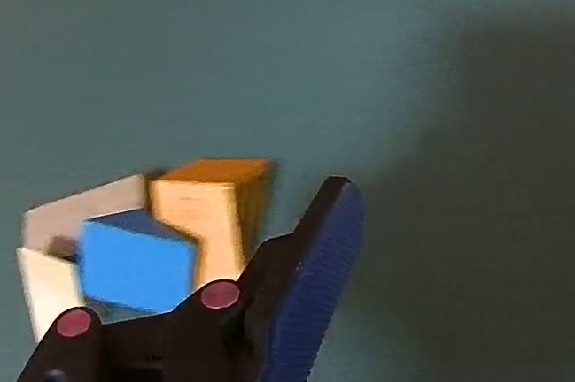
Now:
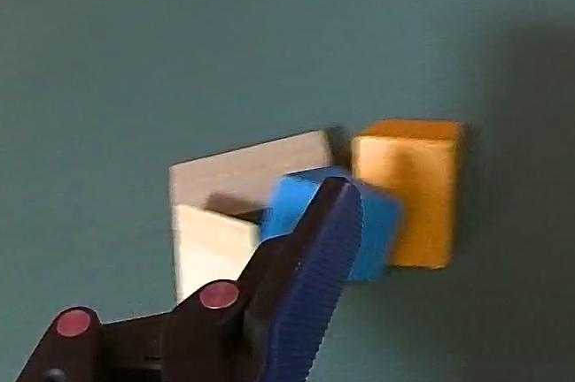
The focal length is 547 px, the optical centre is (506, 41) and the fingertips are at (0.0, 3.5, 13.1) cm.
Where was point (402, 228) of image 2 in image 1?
[196, 266]
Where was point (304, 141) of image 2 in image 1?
[126, 184]
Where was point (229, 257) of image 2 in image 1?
[64, 293]
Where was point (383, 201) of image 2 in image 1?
[179, 241]
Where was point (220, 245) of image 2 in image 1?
[57, 284]
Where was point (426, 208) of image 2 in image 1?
[216, 246]
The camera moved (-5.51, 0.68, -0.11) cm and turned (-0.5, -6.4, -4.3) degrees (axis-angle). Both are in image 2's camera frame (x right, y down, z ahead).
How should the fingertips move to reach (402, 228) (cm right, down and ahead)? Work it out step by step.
Same point in image 1: (196, 266)
Lens distortion: too large to triangulate
Depth by eye ≈ 15.8 cm
Right of the camera ≈ -3.2 cm
Down from the camera ≈ 5.7 cm
Offset = (right, down, depth) - fingertips = (-3.2, 5.7, 15.8) - (0.0, 3.5, 13.1) = (-3.2, 2.2, 2.7) cm
Between the fingers? no
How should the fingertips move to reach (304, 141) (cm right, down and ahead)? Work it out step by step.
Same point in image 1: (126, 184)
Lens distortion: too large to triangulate
Depth by eye ≈ 17.8 cm
Right of the camera ≈ -7.0 cm
Down from the camera ≈ 3.4 cm
Offset = (right, down, depth) - fingertips = (-7.0, 3.4, 17.8) - (0.0, 3.5, 13.1) = (-7.0, -0.1, 4.7) cm
Between the fingers? no
